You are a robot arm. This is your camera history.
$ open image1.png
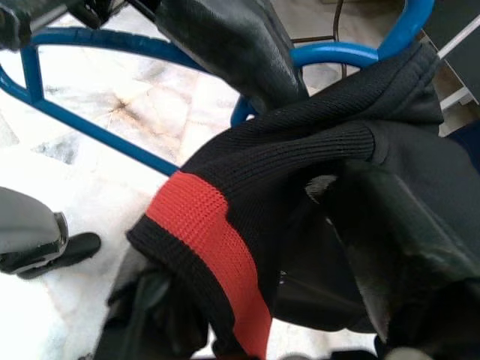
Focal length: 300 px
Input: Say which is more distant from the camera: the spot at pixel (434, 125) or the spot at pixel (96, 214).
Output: spot at pixel (96, 214)
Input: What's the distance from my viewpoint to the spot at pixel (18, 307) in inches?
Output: 25.9
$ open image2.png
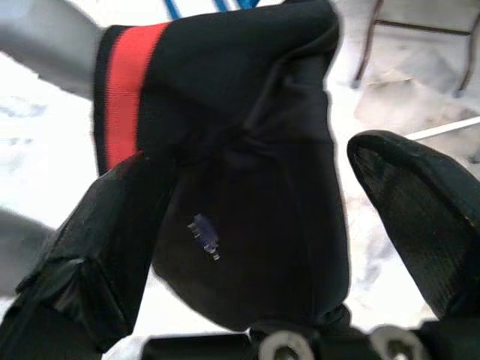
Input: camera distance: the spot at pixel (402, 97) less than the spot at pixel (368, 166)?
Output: No
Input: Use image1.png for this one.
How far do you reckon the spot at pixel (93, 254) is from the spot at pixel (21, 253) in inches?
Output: 13.7
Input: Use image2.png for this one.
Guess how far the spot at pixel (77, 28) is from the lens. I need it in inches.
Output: 9.5
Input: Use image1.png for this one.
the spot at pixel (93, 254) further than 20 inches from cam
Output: Yes
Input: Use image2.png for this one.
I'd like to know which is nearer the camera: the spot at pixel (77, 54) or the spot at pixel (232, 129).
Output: spot at pixel (232, 129)
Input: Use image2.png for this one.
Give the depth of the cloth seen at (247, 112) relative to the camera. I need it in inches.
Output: 4.3
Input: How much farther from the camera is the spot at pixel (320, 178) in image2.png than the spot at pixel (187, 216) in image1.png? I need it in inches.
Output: 2.0
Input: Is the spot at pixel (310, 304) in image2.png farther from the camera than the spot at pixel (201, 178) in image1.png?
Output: Yes
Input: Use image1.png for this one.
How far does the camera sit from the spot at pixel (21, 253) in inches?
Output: 15.5
